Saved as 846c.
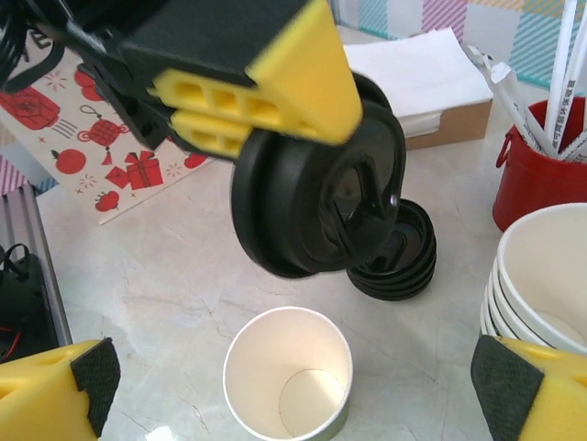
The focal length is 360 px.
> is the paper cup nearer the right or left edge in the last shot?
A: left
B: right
B
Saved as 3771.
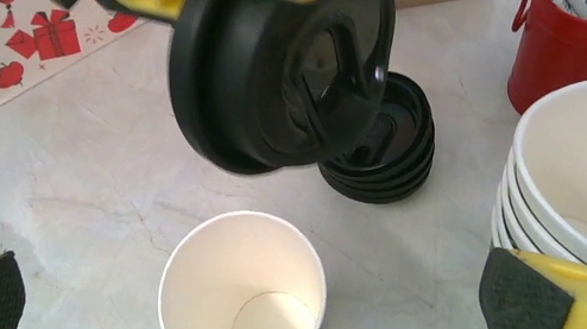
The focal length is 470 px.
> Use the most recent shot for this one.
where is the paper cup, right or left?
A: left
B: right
B
